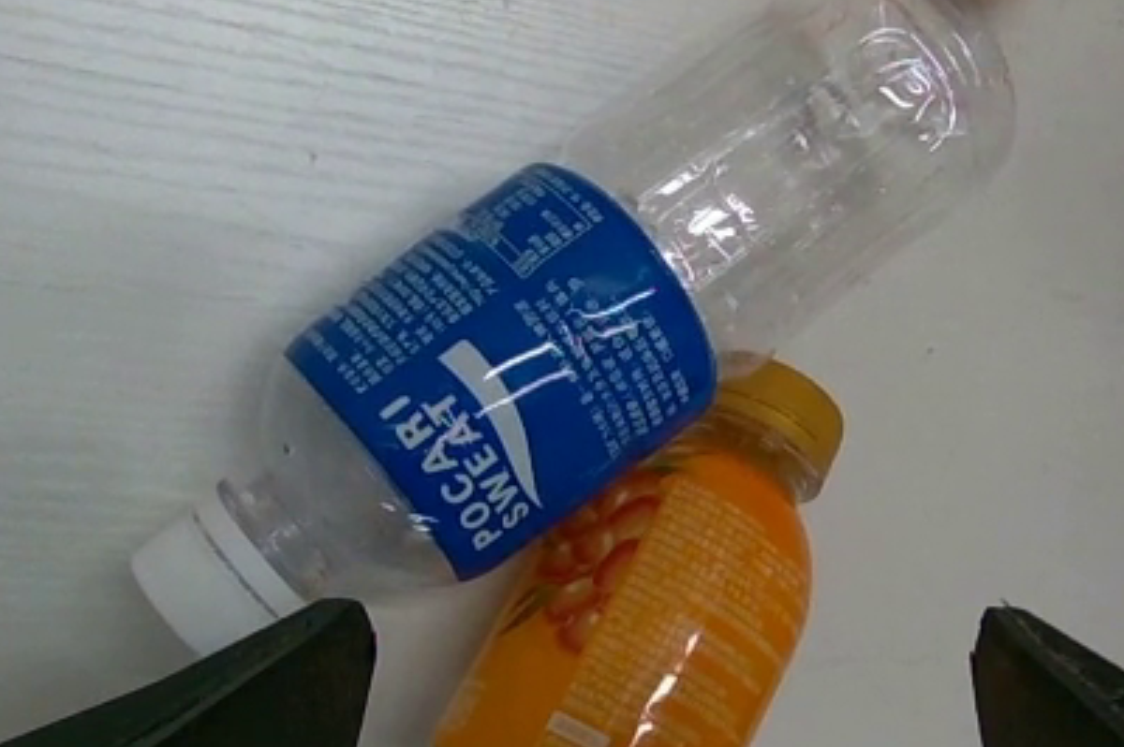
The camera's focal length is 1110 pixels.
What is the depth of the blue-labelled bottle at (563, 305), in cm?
21.7
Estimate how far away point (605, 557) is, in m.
0.23
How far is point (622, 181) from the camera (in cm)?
22.6
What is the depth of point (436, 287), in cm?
20.4
